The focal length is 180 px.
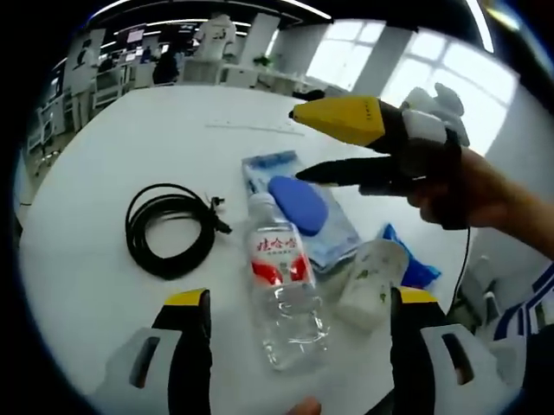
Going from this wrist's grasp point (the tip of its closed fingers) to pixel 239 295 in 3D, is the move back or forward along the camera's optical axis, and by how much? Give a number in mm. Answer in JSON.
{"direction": "forward", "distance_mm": 33}

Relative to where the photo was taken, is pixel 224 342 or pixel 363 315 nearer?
pixel 224 342

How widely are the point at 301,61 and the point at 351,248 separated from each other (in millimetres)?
5087

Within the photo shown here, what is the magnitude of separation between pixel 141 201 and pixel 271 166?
0.213m

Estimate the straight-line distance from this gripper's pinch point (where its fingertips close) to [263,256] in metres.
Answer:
0.031

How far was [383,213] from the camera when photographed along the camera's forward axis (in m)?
0.355

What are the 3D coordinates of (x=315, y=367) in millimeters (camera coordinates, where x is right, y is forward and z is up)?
(18, 127, -145)

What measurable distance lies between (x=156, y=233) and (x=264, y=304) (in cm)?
14.4

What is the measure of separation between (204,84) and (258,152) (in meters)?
1.886

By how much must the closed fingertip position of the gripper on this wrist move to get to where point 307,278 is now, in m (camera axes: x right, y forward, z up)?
(0.012, 0.011, 0.000)

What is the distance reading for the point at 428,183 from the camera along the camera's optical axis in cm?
13.3

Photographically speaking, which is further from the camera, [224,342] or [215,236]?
[215,236]

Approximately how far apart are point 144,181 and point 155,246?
12.2 cm

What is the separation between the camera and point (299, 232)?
0.231 metres

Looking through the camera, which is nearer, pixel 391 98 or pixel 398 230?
pixel 398 230

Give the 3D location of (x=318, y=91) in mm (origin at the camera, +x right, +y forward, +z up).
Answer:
(313, 2166, 1726)

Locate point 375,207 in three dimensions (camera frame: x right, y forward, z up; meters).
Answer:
(0.166, 0.359, 0.013)

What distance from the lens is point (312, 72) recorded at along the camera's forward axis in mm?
3295

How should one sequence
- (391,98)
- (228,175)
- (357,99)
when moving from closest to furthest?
(357,99), (228,175), (391,98)

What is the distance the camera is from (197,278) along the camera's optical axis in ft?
0.496

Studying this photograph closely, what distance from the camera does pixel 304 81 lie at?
2669 mm

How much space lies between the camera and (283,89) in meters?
2.934

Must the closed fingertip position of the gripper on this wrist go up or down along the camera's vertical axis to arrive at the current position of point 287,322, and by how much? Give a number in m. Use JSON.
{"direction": "down", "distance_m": 0.054}

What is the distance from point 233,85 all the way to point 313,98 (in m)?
1.322

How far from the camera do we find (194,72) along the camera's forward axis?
1.260 meters

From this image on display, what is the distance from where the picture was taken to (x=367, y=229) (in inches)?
11.68

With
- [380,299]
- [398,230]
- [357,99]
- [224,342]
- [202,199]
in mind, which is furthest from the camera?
[398,230]
